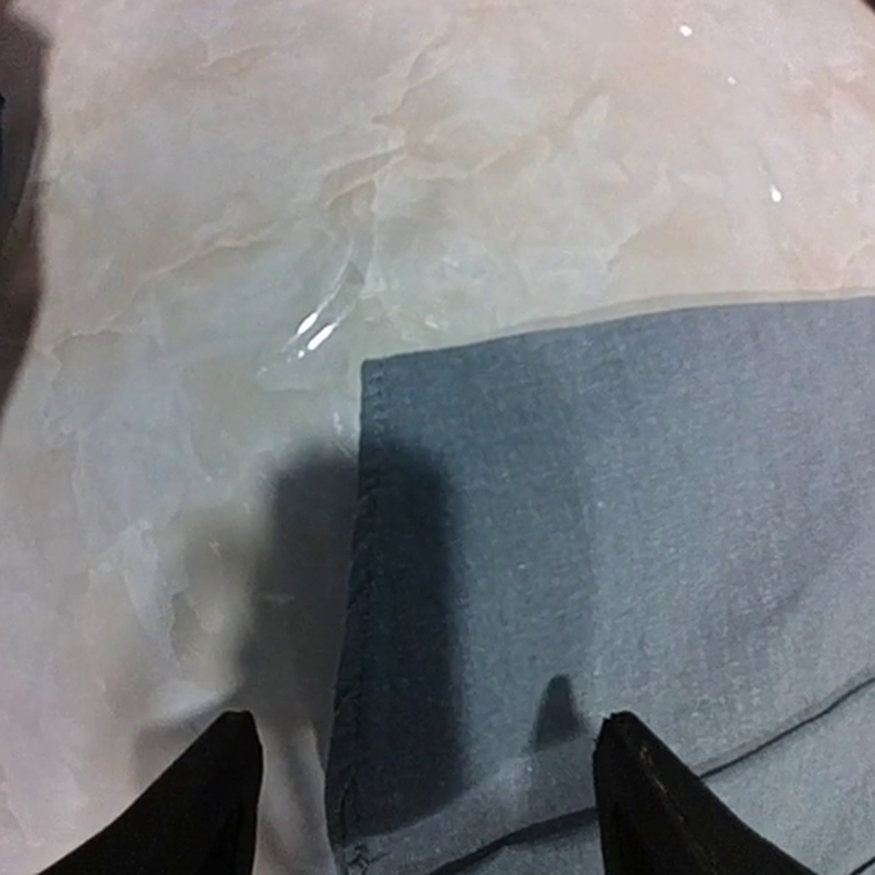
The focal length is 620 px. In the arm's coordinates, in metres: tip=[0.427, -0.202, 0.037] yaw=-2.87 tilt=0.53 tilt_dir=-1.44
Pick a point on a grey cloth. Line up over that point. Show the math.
Grey cloth: pixel (725, 522)
Where the gripper would land: (414, 683)
Gap right in the image: about 0.075 m
Gap up in the image: about 0.034 m
Image right, in the arm's axes = (cos(yaw), sin(yaw)) = (cos(-2.87), sin(-2.87)) = (-0.963, -0.268)
Image up, in the arm's axes = (-sin(yaw), cos(yaw)) = (0.268, -0.963)
Move = gap right * image right + gap up * image up = 0.075 * (-0.963, -0.268) + 0.034 * (0.268, -0.963) = (-0.063, -0.053) m
Goal = tip + move = (0.427, -0.202) + (-0.063, -0.053) = (0.364, -0.255) m
Distance to move = sqrt((-0.063)^2 + (-0.053)^2) = 0.082 m
Lined up before the move (within 0.02 m)? 0.082 >= 0.02, so no
